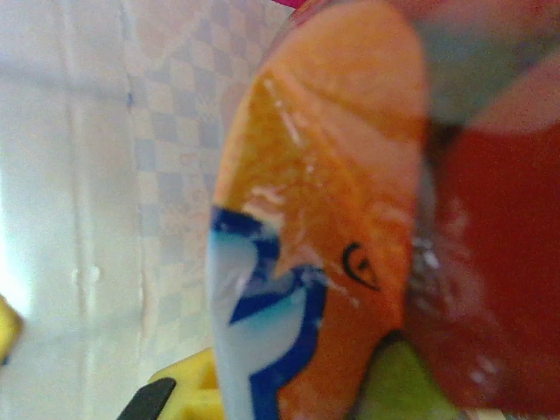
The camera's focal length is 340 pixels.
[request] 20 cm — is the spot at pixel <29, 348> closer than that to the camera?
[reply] Yes
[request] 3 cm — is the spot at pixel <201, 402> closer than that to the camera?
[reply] No
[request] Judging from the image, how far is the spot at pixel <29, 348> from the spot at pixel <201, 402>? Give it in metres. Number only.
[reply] 0.065
